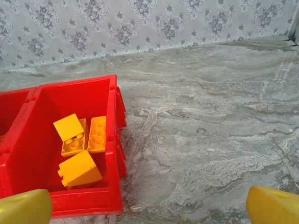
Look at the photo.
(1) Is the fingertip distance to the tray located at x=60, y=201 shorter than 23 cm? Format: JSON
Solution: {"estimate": true}
